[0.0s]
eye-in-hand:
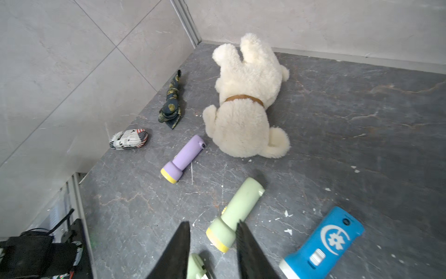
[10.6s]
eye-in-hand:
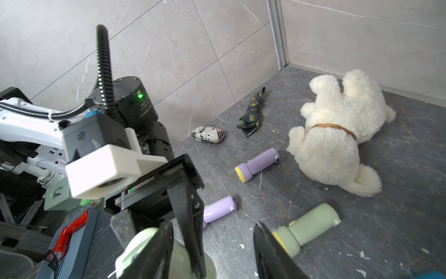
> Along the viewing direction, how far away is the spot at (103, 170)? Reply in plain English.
95 mm, roughly.
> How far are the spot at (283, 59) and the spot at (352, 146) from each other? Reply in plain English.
roughly 576 mm
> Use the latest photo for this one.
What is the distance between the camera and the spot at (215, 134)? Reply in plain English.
That's 588 mm.
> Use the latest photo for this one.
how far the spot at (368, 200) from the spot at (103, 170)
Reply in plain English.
About 416 mm.
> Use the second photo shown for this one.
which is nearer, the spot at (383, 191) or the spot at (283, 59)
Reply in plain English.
The spot at (383, 191) is nearer the lens.
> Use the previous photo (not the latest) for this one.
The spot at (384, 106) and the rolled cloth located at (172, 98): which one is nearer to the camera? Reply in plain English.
Looks like the spot at (384, 106).
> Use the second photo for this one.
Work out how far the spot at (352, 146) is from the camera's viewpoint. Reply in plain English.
Maybe 294 mm.
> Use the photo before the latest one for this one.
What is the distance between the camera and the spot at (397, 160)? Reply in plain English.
I'd say 233 mm.
